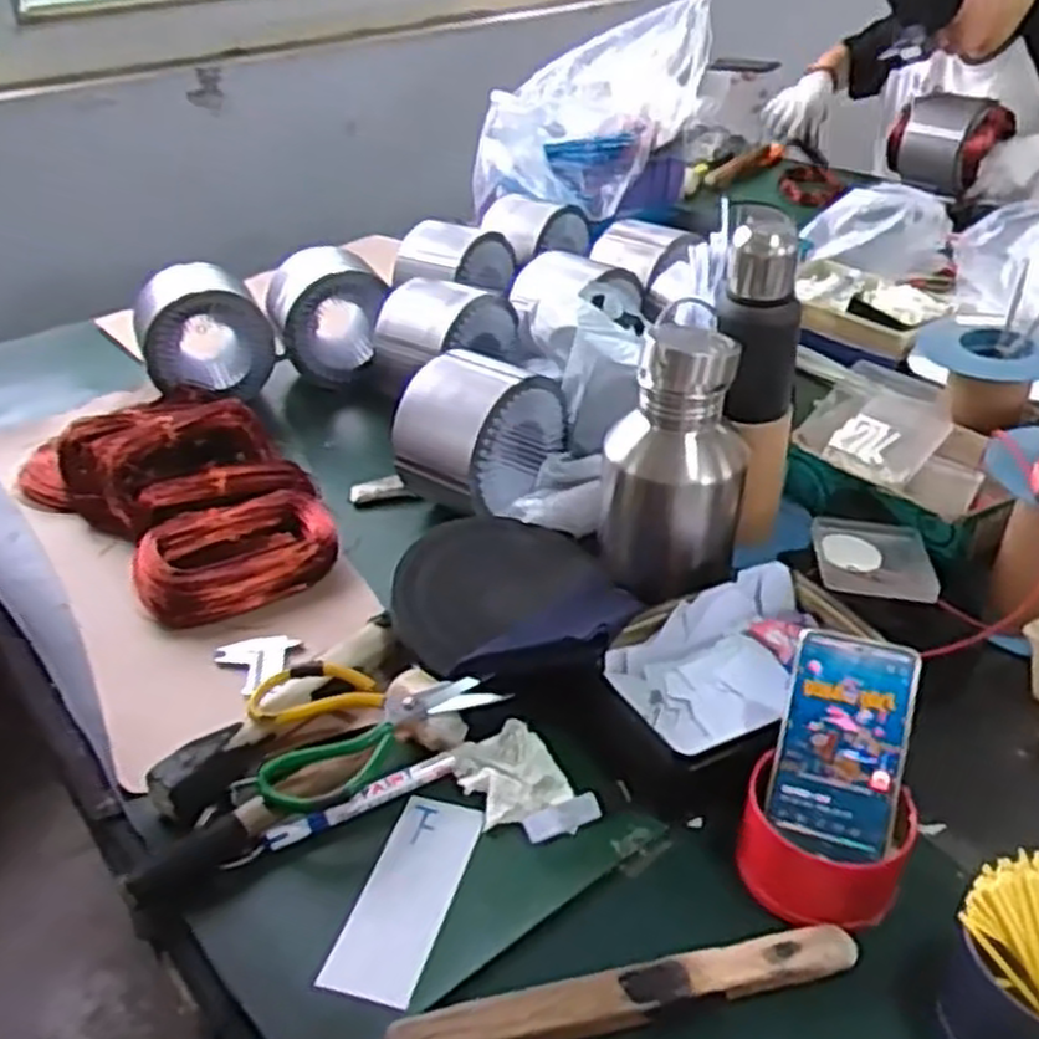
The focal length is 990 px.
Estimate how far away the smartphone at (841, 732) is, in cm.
64.2
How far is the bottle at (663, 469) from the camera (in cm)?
83.9
